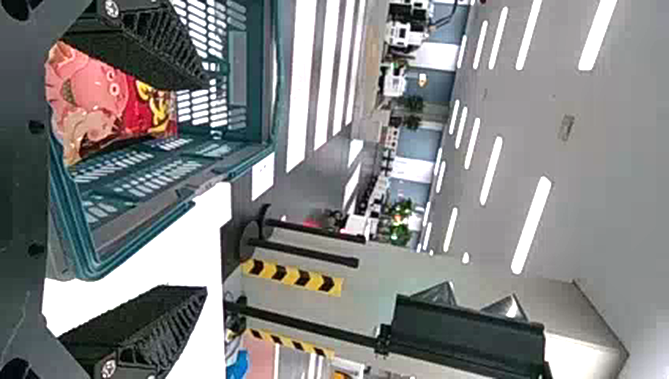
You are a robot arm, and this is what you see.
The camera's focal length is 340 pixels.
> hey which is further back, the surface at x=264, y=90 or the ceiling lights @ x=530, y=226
The ceiling lights @ x=530, y=226.
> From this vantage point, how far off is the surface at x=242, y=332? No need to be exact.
2.7 m.
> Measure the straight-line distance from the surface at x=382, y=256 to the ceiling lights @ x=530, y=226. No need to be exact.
2.1 m.
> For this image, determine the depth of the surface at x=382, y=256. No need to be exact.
3.0 m.
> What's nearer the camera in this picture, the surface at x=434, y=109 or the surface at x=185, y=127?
The surface at x=185, y=127.
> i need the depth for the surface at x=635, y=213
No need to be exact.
2.4 m.
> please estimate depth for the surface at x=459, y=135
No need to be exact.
10.3 m.
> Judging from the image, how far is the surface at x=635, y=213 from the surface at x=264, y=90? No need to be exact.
2.9 m.
